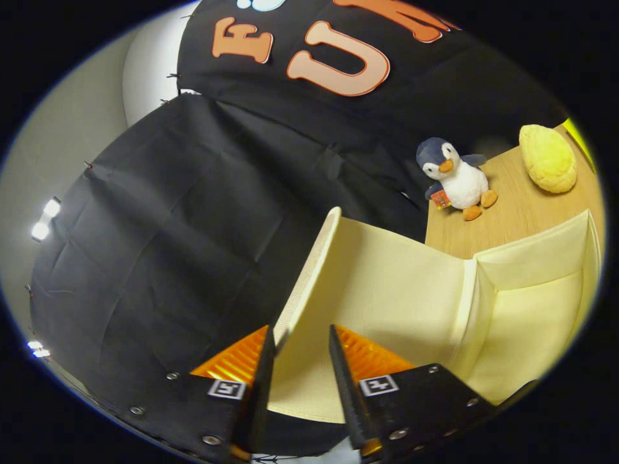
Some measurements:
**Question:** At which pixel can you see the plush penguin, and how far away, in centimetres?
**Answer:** (455, 177), 37.5 cm

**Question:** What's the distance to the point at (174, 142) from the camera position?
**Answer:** 70.0 cm

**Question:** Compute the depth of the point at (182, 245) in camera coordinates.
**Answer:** 63.9 cm

